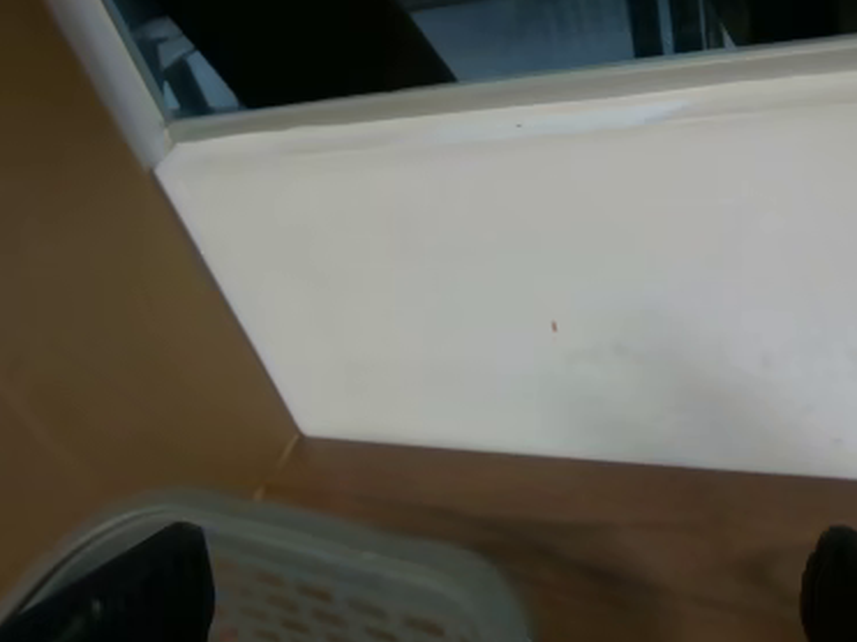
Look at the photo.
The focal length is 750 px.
how do i move the hand so it points straight at the perforated grey basket at (356, 601), left/right and up/down
Roughly is fine.
The move is 0.08m to the left and 0.24m down.

